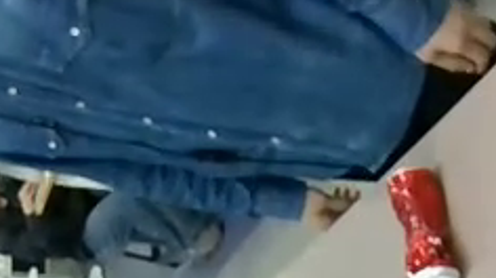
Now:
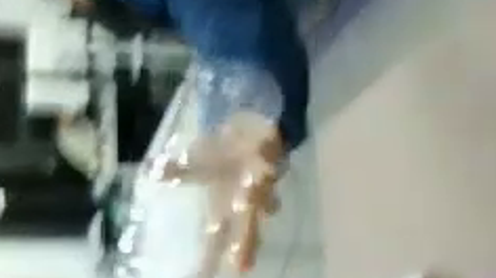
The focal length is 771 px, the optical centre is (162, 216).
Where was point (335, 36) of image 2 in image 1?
[219, 273]
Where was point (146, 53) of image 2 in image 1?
out of view
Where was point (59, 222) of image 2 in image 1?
out of view
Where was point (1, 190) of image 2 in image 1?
out of view
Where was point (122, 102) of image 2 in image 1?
out of view
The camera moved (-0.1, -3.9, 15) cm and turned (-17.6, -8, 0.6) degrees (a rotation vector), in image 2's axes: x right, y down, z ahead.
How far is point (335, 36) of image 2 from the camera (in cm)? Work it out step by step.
In image 1: (219, 273)
Lens distortion: too large to triangulate
Depth ≈ 310.4 cm
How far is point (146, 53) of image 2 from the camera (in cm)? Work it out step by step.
In image 1: out of view, so can't triangulate
Depth ≈ 422.6 cm
